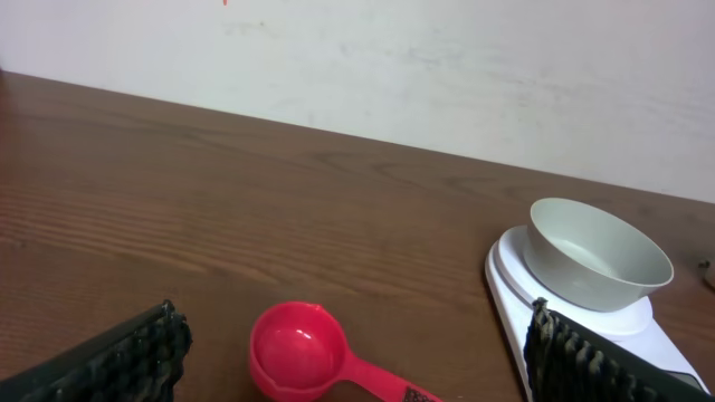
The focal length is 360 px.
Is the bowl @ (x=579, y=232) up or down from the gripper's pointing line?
Down
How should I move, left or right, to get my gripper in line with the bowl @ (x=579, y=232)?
Right
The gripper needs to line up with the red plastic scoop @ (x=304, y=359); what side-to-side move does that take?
3.9 cm to the left
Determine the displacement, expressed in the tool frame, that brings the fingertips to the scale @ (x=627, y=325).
22.9 cm to the right, 15.9 cm down, 15.9 cm forward
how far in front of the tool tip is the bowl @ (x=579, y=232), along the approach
About 25.0 cm
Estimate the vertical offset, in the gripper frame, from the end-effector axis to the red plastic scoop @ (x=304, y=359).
14.2 cm down
